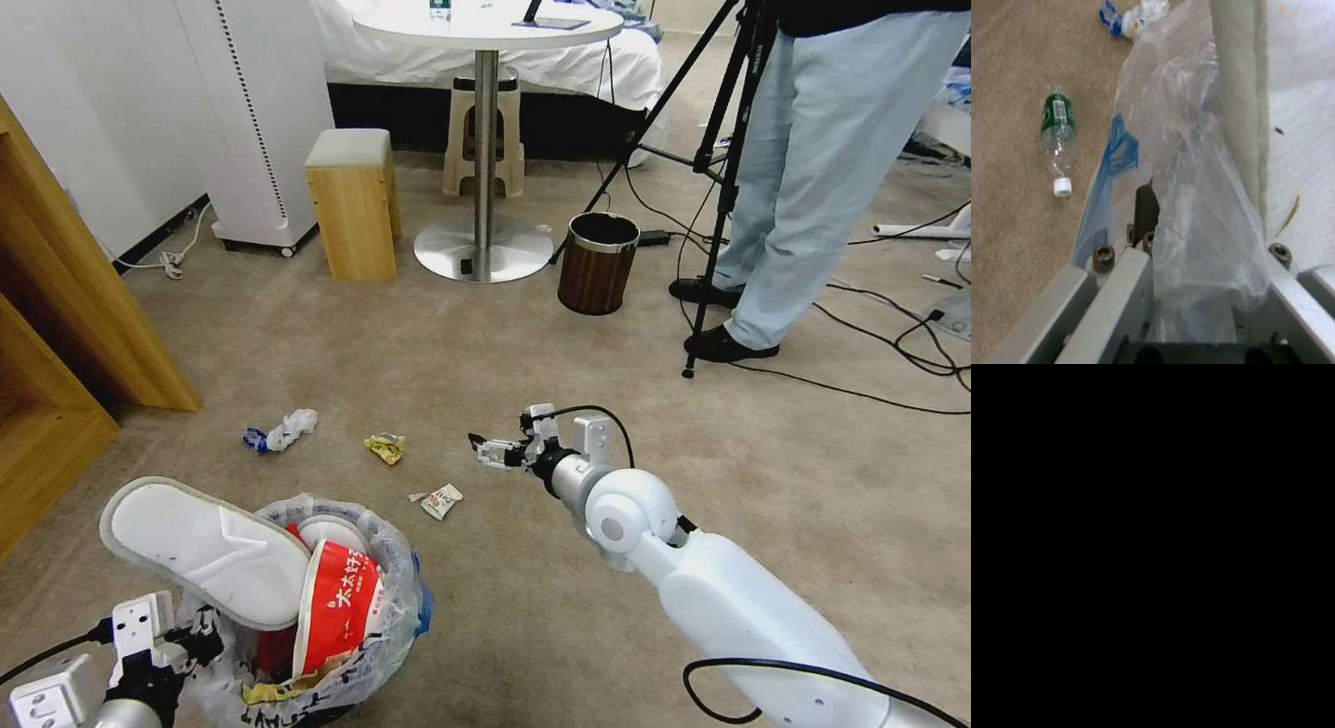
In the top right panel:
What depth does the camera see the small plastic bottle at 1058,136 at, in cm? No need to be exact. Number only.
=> 43
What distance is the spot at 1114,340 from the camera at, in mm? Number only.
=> 68
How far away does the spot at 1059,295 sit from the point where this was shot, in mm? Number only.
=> 77
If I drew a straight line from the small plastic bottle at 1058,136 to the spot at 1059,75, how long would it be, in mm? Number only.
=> 163
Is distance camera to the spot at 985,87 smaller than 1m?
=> yes
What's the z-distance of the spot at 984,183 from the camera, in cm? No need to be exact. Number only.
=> 43
